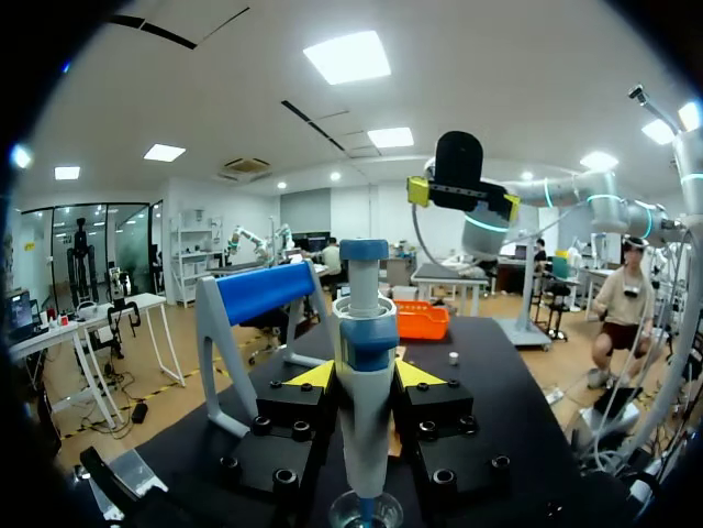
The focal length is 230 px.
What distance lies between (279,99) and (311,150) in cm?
159.8

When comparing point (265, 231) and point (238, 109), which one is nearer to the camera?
point (238, 109)

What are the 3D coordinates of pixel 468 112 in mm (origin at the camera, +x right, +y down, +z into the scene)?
(1249, -1937, 2071)

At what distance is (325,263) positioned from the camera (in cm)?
478.0

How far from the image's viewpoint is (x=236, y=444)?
10.42 inches

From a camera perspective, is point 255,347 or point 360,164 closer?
point 255,347

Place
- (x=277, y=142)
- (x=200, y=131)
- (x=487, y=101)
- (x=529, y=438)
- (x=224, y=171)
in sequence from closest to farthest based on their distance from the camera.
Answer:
(x=529, y=438) < (x=487, y=101) < (x=200, y=131) < (x=277, y=142) < (x=224, y=171)

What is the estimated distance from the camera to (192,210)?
11.828 feet

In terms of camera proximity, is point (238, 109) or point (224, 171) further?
point (224, 171)

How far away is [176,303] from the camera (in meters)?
3.581

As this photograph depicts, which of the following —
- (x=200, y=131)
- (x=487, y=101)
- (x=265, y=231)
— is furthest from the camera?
(x=265, y=231)

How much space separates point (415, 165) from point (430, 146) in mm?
745

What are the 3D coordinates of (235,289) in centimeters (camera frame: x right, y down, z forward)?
(-18.3, 2.0, 29.9)

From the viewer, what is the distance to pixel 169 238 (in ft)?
11.005

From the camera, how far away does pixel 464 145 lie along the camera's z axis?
0.825ft

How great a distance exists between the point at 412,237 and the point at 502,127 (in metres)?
3.359

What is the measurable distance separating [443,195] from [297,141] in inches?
136.32

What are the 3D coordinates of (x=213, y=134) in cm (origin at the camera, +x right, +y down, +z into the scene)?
(-196.4, -184.6, 217.1)

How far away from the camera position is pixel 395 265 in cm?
414.5

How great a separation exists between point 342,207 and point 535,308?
4921 mm

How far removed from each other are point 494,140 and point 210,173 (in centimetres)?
503.6

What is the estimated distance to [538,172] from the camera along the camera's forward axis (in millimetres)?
3307

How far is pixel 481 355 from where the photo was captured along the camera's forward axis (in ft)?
1.879
